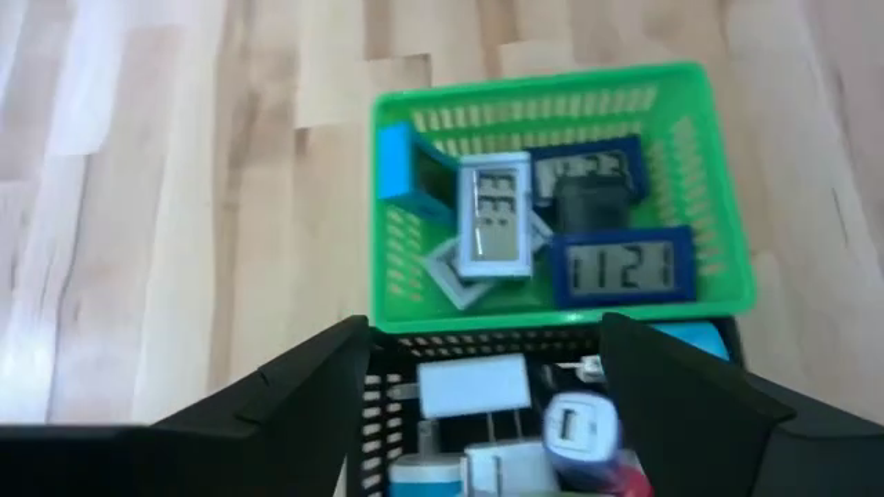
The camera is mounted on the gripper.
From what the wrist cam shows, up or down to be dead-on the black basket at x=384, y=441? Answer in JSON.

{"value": "down"}

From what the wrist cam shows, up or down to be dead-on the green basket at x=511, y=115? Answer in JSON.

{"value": "up"}

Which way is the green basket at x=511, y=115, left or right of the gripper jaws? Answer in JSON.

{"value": "right"}

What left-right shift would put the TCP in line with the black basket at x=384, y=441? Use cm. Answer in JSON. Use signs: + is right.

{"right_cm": -3.8}

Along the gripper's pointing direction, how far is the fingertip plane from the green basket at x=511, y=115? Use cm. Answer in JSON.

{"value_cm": 13.6}

